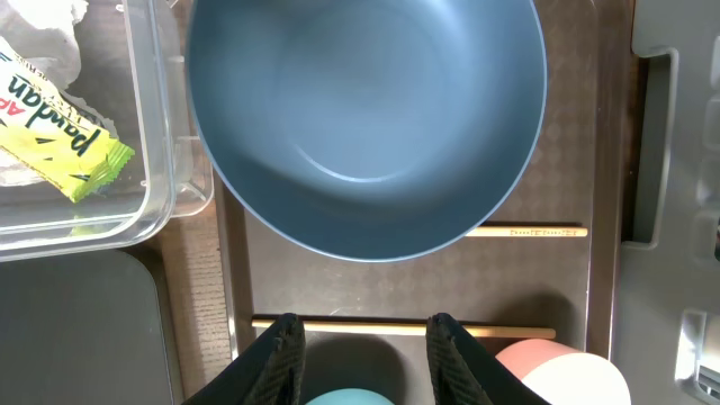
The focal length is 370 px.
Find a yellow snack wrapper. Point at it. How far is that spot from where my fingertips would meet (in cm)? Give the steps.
Where the fingertips would meet: at (359, 332), depth ≈ 9.5 cm
Yellow snack wrapper: at (53, 136), depth ≈ 17.7 cm
Forward = object depth - fingertip depth = 17.7 - 9.5 = 8.2 cm
Right of the fingertips ≈ -15.1 cm
Down from the fingertips ≈ -6.6 cm
Straight-line distance = sqrt(forward^2 + right^2 + down^2) = sqrt(8.2^2 + (-15.1)^2 + (-6.6)^2) = 18.4 cm
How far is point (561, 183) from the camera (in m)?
0.29
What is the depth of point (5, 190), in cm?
19.8
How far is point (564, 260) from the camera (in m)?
0.30
